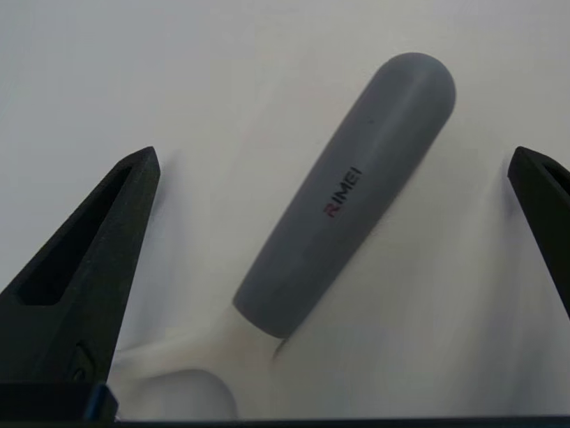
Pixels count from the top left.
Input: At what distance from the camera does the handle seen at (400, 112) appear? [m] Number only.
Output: 0.120
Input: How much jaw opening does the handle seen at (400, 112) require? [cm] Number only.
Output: 2.3
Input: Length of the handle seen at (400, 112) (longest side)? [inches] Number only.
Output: 3.5
